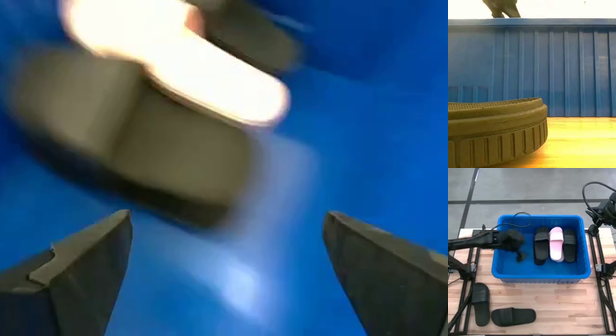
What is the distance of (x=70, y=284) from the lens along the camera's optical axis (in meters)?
0.063

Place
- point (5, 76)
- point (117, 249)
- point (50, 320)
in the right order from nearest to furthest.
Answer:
point (50, 320) → point (117, 249) → point (5, 76)

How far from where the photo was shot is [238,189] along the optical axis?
28.5cm

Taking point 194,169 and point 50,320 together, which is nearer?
point 50,320

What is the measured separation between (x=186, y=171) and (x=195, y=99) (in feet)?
0.250

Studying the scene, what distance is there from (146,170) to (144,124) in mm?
47

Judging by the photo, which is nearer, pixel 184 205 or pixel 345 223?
pixel 345 223

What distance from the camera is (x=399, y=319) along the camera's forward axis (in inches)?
2.92

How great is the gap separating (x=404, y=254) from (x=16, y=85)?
31.1 centimetres

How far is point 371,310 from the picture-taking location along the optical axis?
0.084 meters

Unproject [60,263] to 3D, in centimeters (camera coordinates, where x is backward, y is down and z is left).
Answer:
(-6.4, 2.1, 3.6)

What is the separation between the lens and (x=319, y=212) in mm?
322

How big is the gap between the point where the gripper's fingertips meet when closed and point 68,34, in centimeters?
29.6

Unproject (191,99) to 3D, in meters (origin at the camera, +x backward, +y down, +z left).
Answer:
(-0.302, -0.069, 0.033)

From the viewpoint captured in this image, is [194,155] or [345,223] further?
[194,155]

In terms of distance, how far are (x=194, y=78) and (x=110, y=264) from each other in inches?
9.98

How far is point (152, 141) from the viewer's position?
0.924 feet

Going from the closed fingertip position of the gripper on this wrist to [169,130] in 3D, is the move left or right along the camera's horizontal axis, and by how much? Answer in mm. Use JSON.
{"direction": "left", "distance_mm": 55}

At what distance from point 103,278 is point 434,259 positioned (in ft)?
0.269

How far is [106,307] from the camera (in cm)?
8.4

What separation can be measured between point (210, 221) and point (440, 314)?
0.241 m

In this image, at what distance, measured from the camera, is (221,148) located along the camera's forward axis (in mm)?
297

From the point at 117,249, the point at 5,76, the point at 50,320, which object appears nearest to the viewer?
the point at 50,320

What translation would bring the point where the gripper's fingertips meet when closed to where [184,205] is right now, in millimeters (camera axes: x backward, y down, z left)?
(-173, 15, 40)

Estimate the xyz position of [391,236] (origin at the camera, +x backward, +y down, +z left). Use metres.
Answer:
(-0.085, 0.019, -0.045)

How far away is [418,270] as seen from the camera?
2.68 inches

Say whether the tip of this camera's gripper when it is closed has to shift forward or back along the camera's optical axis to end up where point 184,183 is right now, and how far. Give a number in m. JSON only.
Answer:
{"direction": "forward", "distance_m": 0.165}
